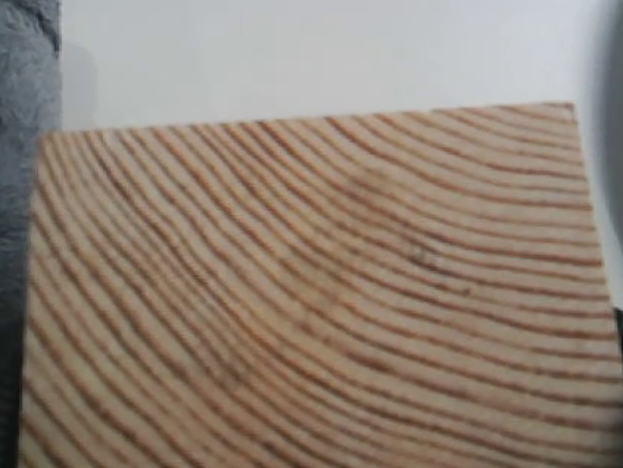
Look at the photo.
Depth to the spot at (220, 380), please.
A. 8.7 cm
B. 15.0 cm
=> A
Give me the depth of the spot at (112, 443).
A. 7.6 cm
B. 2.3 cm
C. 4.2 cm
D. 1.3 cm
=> A
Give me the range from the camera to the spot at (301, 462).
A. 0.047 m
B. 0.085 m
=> B
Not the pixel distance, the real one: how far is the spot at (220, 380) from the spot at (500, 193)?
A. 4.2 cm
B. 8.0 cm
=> A
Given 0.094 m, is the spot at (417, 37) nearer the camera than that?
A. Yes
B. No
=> B
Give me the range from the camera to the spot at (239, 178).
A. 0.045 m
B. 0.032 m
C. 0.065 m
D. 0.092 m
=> D
